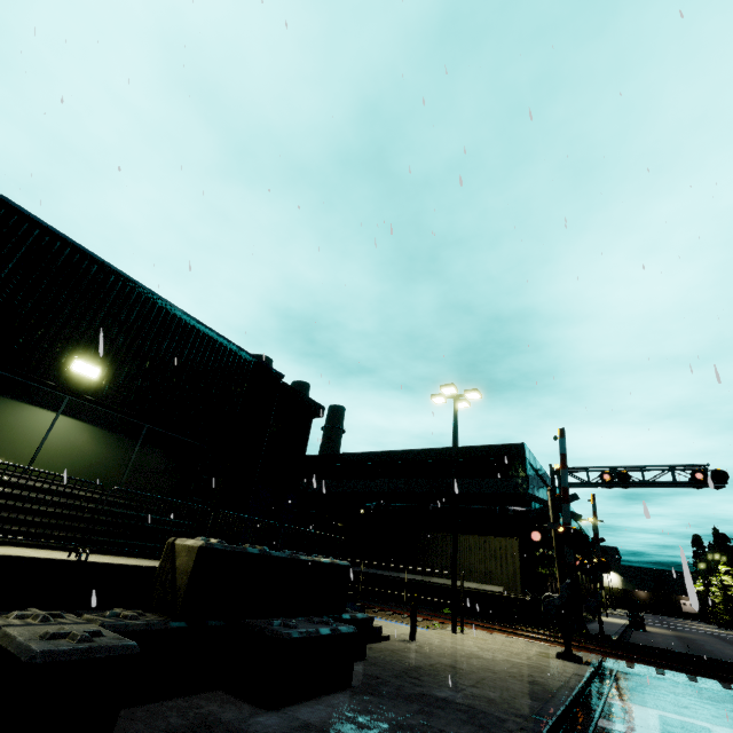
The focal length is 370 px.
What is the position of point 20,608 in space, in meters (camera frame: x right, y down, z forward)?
(-4.20, 2.94, 4.45)

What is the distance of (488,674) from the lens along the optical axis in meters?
8.33

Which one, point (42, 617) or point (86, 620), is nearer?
point (42, 617)

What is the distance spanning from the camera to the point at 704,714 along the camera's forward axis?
338 inches

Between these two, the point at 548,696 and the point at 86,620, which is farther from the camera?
the point at 548,696

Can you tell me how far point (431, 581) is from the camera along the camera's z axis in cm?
2109

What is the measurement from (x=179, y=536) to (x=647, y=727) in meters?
10.0

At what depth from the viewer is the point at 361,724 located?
4762mm

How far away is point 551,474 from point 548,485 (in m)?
10.4

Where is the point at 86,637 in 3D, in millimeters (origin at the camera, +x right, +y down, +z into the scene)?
(-2725, 2636, 3566)

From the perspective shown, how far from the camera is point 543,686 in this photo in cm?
789

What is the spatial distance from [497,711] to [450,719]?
118 cm

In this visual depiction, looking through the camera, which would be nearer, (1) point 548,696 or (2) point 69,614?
(2) point 69,614

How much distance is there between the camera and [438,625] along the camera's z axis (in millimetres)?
15617

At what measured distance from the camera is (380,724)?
4844mm

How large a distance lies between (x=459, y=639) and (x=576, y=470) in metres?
15.1

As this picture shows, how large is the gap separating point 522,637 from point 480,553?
603 centimetres

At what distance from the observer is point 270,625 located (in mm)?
5574

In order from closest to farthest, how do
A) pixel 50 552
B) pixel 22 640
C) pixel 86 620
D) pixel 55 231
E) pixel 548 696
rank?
pixel 22 640 < pixel 86 620 < pixel 50 552 < pixel 55 231 < pixel 548 696

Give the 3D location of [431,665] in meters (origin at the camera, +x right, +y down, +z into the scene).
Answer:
(1.47, 6.81, 8.34)

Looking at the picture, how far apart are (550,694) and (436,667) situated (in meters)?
2.31

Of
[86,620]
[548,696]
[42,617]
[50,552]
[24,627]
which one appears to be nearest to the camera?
[24,627]

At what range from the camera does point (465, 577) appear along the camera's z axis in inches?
803
